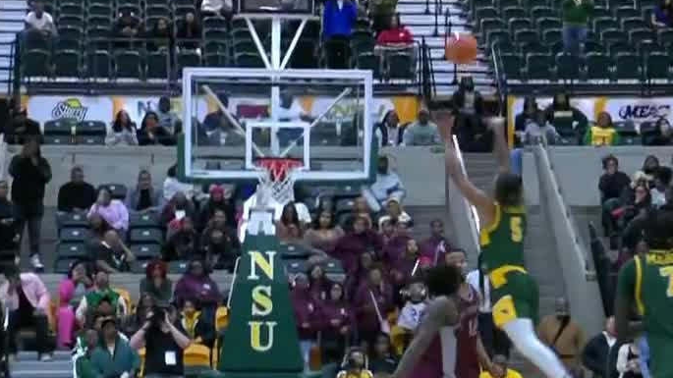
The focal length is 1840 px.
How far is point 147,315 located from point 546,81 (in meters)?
12.4

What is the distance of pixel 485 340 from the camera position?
23206 millimetres

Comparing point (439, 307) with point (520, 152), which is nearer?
point (439, 307)

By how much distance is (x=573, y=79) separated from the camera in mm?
32175

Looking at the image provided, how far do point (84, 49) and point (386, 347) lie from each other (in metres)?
11.3

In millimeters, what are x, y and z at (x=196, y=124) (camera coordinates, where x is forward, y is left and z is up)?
(20221, 1528, 710)

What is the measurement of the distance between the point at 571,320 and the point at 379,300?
2680 millimetres

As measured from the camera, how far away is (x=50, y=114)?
31.0 meters

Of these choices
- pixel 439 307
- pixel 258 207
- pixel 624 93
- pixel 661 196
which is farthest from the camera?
pixel 624 93

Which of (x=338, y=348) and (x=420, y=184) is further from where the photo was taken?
(x=420, y=184)

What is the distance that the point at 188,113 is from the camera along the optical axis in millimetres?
20100

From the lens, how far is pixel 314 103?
65.7 feet

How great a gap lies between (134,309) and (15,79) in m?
8.50

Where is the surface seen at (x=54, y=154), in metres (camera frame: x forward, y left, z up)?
(28.56, 4.35, 0.53)

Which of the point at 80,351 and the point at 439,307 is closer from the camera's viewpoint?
the point at 439,307

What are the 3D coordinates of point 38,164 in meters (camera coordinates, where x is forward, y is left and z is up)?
(26.27, 4.23, 0.35)

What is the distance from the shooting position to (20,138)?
28921 millimetres

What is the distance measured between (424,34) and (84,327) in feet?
45.7

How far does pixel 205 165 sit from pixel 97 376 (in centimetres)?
296

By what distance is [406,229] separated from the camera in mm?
25462

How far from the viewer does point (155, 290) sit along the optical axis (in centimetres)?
2353

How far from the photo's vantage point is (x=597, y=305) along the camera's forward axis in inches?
973

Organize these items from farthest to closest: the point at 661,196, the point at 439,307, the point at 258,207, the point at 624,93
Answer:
the point at 624,93 → the point at 661,196 → the point at 258,207 → the point at 439,307
